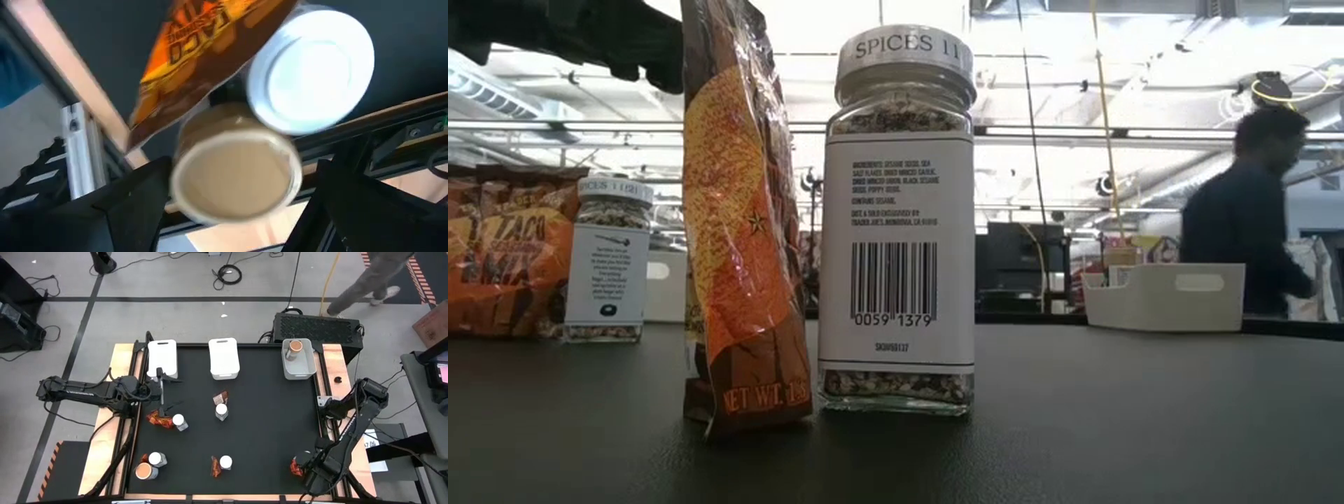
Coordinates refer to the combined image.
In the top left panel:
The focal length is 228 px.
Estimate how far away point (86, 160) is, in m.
0.18
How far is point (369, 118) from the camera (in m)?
0.22
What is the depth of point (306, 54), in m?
0.08
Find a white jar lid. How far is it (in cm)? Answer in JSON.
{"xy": [312, 67], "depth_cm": 8.3}
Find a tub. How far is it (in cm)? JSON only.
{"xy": [234, 174], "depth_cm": 10.7}
